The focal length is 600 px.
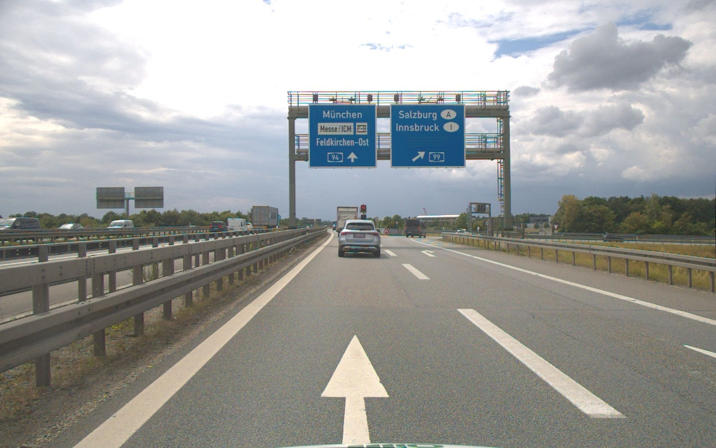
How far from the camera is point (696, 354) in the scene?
7087 mm

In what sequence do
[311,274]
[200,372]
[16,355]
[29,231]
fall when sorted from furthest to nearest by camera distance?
[29,231] → [311,274] → [200,372] → [16,355]

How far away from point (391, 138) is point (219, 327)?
34.6 meters

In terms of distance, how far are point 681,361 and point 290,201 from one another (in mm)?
36706

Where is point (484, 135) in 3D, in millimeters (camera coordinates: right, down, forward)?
(8558, -5731, 42709)

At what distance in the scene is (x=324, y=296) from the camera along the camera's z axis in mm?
12409

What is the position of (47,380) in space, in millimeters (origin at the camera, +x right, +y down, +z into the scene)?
(-2999, 1444, 5714)

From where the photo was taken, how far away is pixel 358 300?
11747mm

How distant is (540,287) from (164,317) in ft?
30.2

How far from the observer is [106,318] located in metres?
6.26

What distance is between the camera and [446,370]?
6199 millimetres

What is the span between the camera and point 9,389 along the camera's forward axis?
5.54 meters

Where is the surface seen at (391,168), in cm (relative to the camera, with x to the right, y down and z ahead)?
(192, -347, 4234)

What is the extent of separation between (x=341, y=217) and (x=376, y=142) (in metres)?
21.7

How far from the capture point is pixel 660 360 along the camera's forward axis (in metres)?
6.72

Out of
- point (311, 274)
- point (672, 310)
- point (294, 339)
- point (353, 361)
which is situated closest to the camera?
point (353, 361)

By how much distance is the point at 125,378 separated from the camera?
5.96m

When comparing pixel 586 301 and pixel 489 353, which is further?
pixel 586 301

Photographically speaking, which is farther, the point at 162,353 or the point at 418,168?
the point at 418,168

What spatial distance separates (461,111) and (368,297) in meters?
32.2

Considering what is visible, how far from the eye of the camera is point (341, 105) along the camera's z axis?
42.4 metres

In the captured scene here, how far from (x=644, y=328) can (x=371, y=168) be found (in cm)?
3396

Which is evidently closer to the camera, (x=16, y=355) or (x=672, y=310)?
(x=16, y=355)
